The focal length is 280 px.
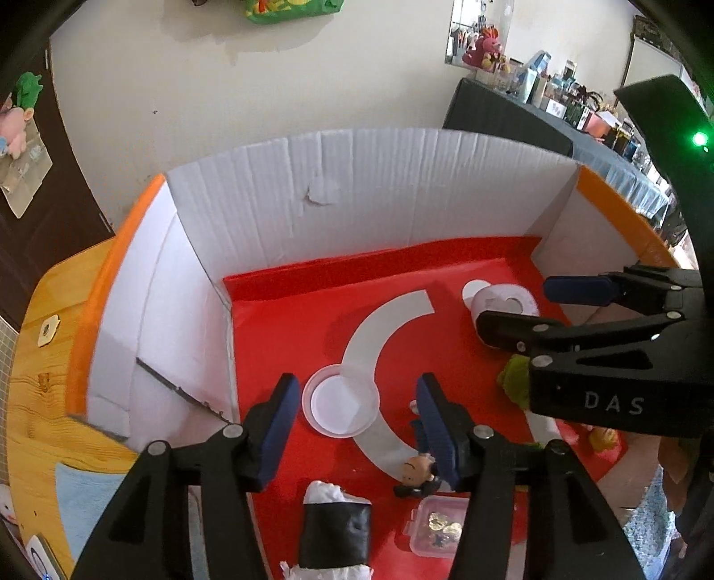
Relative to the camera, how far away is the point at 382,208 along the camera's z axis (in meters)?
0.151

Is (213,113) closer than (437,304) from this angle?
No

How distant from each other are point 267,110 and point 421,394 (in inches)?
46.26

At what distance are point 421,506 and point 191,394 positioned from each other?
11.8 cm

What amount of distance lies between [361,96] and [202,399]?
46.82 inches

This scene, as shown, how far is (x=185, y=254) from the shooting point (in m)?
0.120

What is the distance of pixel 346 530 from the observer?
0.303 ft

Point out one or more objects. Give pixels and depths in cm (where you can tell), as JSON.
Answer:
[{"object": "dark-haired figurine", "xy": [417, 475], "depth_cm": 10.8}, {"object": "white cardboard box", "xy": [357, 188], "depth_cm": 13.7}, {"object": "wooden table", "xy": [31, 402]}, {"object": "clear round lidded container", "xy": [340, 405]}]

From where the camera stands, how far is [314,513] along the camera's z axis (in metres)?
0.097

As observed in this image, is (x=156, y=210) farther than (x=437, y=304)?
No

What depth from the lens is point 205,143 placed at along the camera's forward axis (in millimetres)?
875

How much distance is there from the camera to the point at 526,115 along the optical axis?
57.6 cm

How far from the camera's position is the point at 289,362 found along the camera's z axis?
0.521ft

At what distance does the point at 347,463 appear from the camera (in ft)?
0.422

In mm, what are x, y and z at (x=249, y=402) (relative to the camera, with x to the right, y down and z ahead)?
(-63, 54, 144)

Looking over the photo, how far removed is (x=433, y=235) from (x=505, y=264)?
0.271 feet

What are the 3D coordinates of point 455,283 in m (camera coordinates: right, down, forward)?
(0.073, -0.020, 0.196)

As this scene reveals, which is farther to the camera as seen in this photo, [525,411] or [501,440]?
[525,411]
